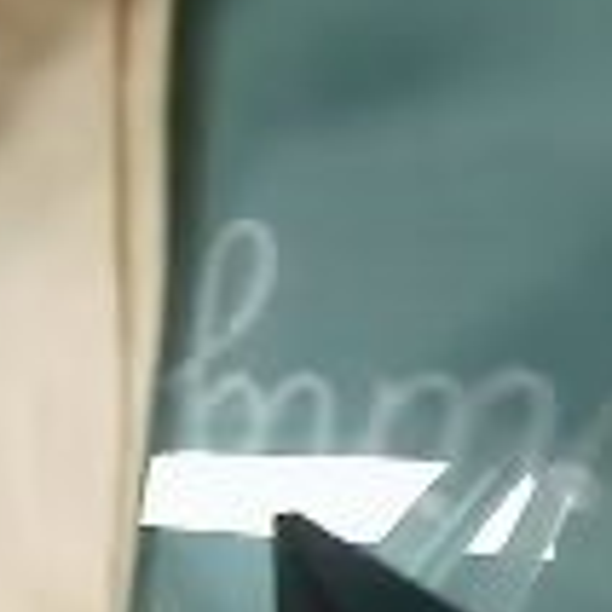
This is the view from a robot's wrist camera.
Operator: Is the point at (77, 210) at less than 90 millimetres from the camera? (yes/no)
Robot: No.
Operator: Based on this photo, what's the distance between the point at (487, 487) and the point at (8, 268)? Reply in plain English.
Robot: Around 79 millimetres, point to point.
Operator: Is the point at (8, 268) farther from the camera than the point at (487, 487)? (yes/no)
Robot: Yes.
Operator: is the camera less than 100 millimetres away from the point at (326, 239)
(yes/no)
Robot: No.
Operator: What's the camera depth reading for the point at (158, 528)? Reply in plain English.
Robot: 216 millimetres or so.
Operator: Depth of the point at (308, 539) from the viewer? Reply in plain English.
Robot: It's 183 millimetres away.
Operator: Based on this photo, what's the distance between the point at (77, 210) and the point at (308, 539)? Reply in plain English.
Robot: About 56 millimetres, straight-line.
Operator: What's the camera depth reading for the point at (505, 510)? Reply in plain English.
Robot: Somewhere near 173 millimetres.
